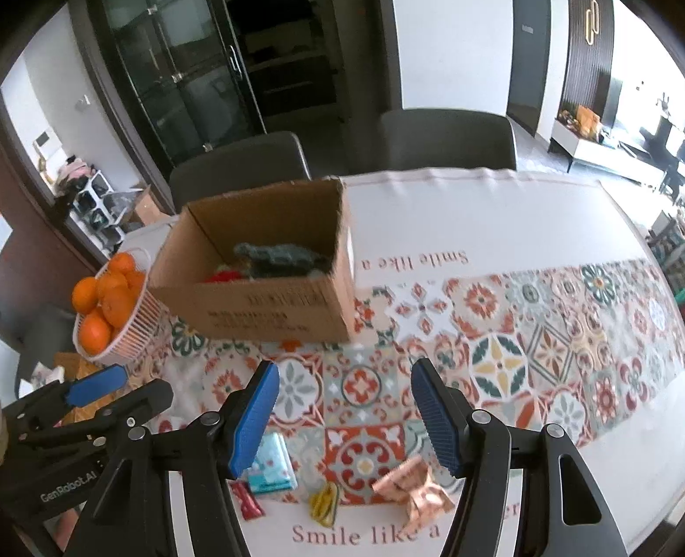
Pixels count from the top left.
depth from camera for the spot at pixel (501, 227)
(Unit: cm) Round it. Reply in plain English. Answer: The z-distance from the camera to the spot at pixel (501, 227) is 42 centimeters.
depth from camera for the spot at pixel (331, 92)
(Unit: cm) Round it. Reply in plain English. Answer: The spot at pixel (331, 92) has a depth from the camera of 252 centimeters.
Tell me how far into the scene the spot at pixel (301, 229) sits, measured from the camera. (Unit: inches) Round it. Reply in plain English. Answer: The spot at pixel (301, 229) sits 15 inches from the camera.
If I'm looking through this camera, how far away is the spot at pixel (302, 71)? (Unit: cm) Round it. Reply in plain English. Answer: Seen from the camera, the spot at pixel (302, 71) lies at a depth of 229 centimeters.
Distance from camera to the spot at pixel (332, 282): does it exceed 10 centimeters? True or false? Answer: True.
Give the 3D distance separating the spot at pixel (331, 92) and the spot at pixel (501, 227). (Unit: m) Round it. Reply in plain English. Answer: Going straight from the spot at pixel (331, 92) to the spot at pixel (501, 227) covers 2.93 meters.
